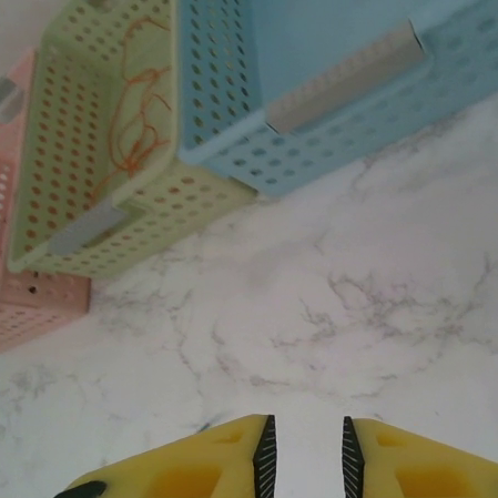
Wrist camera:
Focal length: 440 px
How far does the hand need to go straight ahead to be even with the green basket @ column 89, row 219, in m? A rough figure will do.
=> about 0.21 m
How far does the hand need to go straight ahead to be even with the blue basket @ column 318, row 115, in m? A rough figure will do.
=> about 0.16 m
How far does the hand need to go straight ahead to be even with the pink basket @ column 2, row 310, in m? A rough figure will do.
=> about 0.23 m
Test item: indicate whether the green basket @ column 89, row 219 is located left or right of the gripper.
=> left
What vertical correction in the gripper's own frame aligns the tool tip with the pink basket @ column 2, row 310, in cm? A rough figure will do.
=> down 11 cm
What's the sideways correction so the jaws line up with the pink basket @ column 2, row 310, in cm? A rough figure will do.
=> left 25 cm
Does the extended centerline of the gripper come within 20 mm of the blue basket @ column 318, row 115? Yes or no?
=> no
